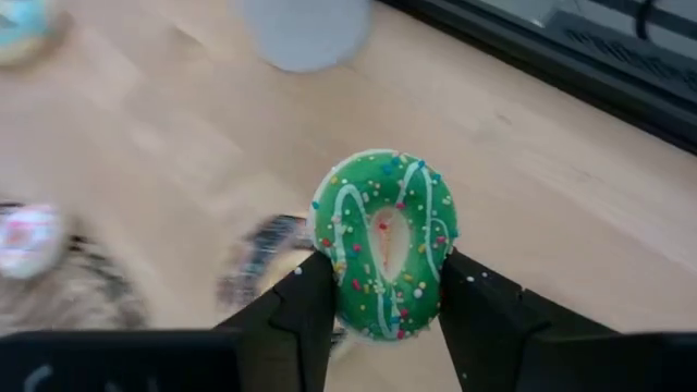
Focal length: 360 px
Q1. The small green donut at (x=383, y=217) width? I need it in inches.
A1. Maybe 1.4 in.

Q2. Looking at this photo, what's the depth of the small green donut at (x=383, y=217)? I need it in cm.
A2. 9.4 cm from the camera.

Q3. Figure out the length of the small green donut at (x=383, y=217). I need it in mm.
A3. I'd put the small green donut at (x=383, y=217) at 49 mm.

